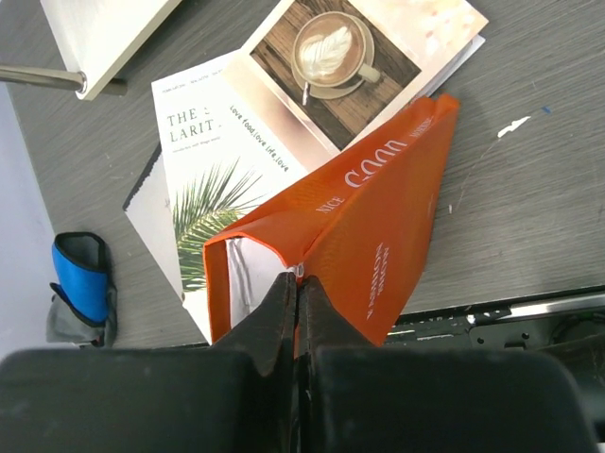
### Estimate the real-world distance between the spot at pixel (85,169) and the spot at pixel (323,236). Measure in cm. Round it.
Approx. 70 cm

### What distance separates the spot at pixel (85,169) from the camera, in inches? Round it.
Approx. 28 in

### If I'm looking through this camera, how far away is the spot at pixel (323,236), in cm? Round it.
Approx. 14 cm

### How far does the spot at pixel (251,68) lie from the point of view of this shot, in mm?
Approx. 386 mm

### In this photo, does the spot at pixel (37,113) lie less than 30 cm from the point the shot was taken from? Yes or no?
No

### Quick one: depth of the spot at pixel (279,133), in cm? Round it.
Approx. 38 cm

